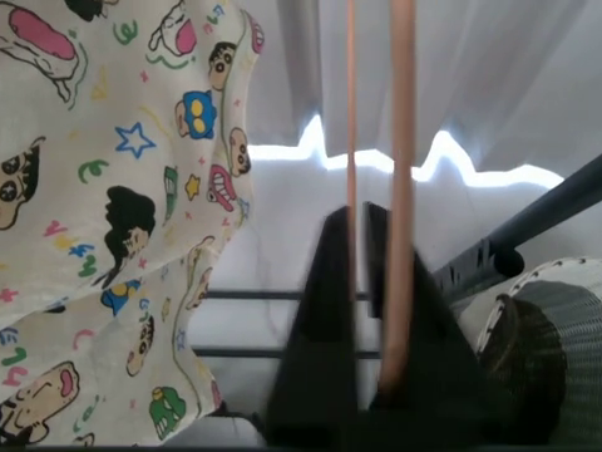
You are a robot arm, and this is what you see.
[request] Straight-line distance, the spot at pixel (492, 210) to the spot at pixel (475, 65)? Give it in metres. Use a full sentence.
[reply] The direct distance between the spot at pixel (492, 210) and the spot at pixel (475, 65) works out to 0.516 m.
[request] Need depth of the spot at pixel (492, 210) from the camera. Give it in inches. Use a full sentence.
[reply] The z-distance from the camera to the spot at pixel (492, 210) is 44.0 in.
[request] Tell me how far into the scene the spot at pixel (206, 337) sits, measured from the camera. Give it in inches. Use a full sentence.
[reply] The distance between the lens and the spot at pixel (206, 337) is 42.6 in.
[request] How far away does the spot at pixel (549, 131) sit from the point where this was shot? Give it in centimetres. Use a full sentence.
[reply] Along the camera's viewing axis, the spot at pixel (549, 131) is 90.1 cm out.
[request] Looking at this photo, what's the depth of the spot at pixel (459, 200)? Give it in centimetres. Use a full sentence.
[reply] Seen from the camera, the spot at pixel (459, 200) lies at a depth of 112.3 cm.
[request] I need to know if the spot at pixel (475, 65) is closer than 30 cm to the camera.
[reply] no
